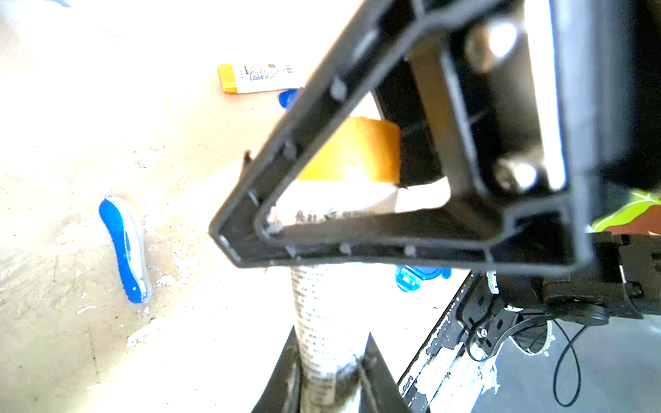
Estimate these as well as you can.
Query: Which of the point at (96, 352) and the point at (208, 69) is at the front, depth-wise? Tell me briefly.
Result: The point at (96, 352), by the look of it.
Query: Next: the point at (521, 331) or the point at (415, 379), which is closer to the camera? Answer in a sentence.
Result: It looks like the point at (415, 379) is nearer.
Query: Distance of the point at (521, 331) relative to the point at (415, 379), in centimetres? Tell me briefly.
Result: About 19.9 cm apart.
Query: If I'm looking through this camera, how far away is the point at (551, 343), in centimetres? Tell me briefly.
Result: Approximately 36.4 cm.
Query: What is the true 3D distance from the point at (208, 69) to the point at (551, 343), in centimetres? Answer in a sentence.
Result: It comes to 64.9 cm.
